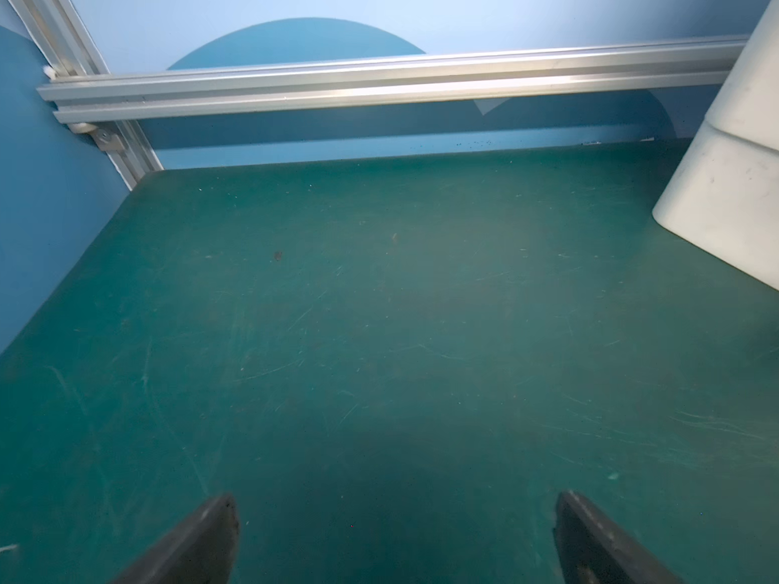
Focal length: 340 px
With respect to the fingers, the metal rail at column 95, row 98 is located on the left.
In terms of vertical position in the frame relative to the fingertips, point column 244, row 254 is further up.
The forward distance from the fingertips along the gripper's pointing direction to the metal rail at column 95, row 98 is 30.5cm.
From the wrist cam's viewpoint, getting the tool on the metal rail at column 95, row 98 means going up.
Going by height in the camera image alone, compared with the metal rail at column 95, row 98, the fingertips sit lower.
